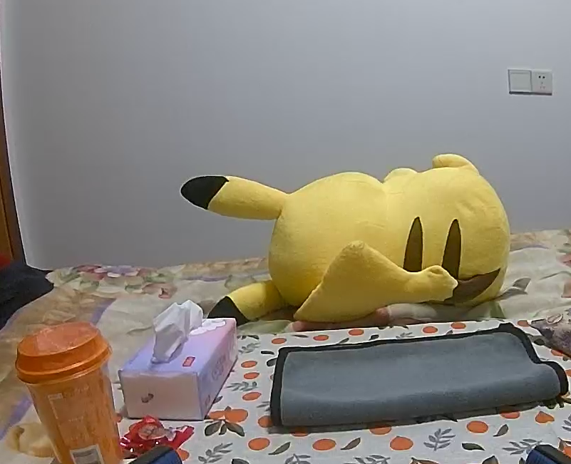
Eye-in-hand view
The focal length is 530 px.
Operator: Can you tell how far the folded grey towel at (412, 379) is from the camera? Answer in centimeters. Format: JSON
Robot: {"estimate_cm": 52.8}
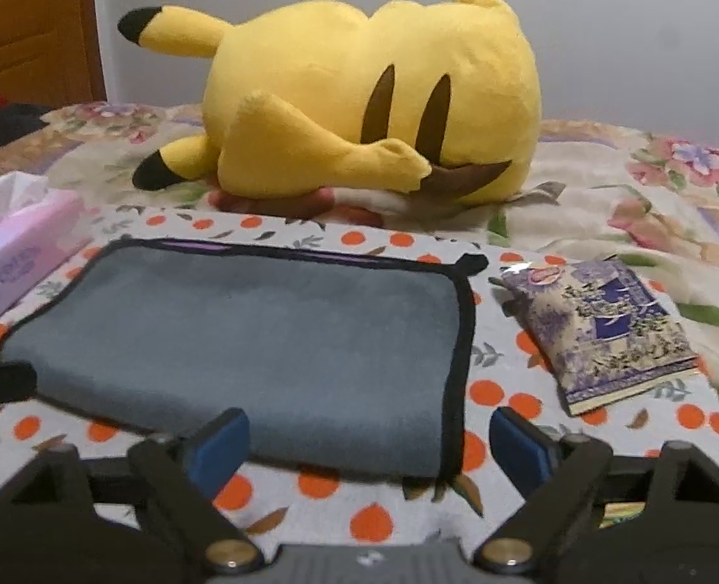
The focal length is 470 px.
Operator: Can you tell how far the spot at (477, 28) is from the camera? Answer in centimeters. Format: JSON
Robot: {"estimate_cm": 40.4}
